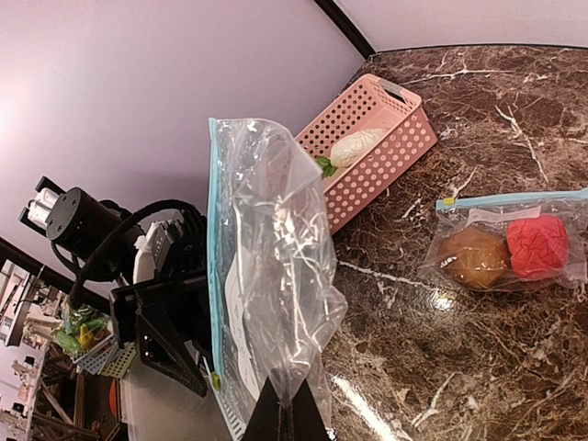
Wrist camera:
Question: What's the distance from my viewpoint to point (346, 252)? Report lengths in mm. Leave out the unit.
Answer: 471

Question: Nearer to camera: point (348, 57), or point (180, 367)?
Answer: point (180, 367)

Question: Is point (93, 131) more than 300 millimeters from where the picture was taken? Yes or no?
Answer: Yes.

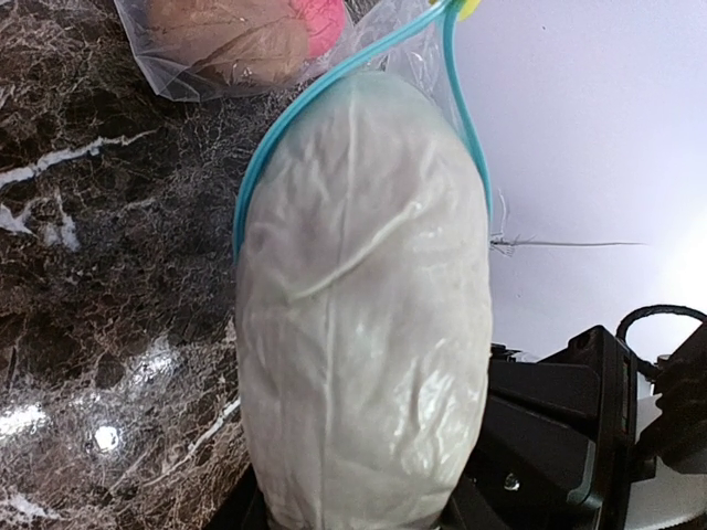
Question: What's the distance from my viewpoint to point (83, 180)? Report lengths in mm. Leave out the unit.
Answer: 136

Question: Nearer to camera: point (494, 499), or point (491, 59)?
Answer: point (494, 499)

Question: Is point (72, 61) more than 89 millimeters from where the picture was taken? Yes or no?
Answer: Yes.

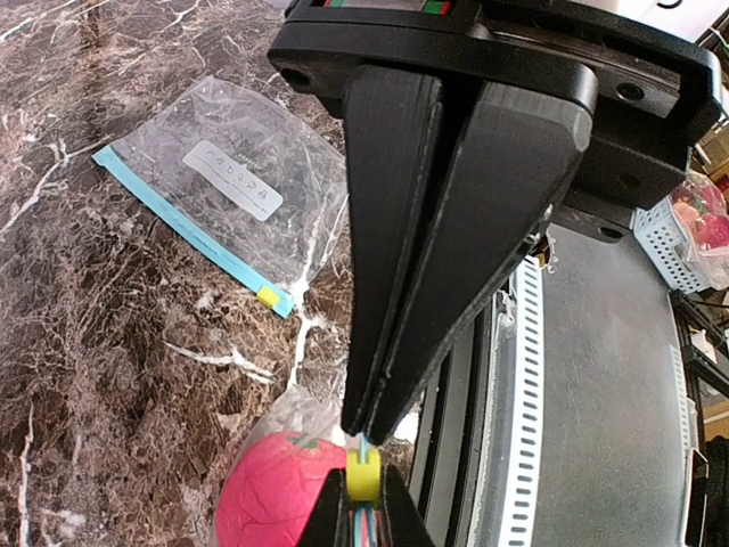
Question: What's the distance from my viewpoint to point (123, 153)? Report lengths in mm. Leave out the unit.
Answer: 265

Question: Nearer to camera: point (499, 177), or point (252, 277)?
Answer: point (499, 177)

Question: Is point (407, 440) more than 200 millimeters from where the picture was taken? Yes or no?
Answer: Yes.

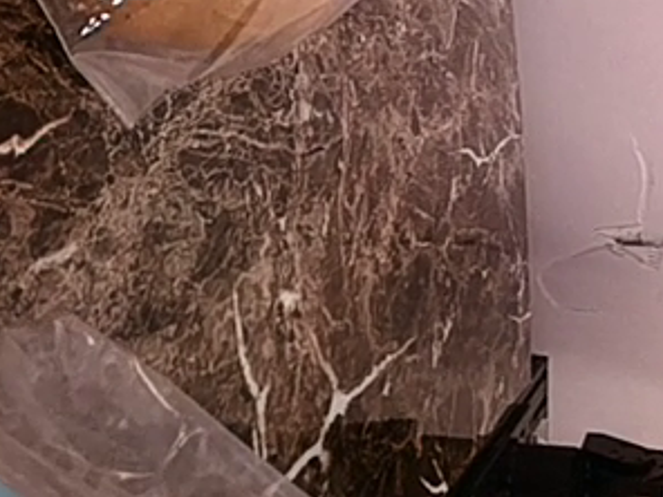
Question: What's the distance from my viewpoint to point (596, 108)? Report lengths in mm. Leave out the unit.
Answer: 736

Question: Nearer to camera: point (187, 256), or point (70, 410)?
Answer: point (70, 410)

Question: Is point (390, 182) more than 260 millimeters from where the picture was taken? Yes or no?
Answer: Yes.

